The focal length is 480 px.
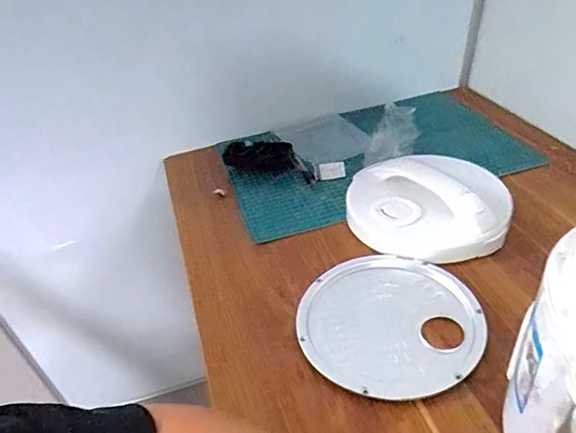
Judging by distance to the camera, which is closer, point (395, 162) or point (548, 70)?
point (395, 162)

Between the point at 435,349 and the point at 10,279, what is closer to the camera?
the point at 435,349

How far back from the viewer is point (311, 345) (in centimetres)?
47.6

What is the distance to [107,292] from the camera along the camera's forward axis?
945 mm

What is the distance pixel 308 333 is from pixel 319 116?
1.699 feet

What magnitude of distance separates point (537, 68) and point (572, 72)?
82 millimetres

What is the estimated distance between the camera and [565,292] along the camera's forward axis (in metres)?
0.28

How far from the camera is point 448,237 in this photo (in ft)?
1.83

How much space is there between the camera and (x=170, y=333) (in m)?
1.02

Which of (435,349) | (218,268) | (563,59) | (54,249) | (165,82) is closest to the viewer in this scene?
(435,349)

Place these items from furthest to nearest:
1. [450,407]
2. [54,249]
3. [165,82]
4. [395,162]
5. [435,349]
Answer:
1. [54,249]
2. [395,162]
3. [165,82]
4. [435,349]
5. [450,407]

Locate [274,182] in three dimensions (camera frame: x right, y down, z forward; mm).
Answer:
(-21, -51, 727)

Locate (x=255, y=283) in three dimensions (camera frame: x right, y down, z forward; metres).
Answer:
(-0.038, 0.080, 0.574)

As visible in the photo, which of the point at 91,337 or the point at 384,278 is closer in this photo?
the point at 384,278

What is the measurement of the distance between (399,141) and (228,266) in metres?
0.33

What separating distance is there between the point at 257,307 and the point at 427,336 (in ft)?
0.60

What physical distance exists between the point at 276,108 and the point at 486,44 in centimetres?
41.3

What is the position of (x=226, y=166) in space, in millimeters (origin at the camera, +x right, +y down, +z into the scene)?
(-97, -78, 762)

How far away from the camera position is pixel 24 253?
0.85 m

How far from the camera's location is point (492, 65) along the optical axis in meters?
0.93

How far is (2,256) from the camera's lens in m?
0.86

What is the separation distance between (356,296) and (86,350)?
743 mm

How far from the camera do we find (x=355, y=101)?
3.075 feet
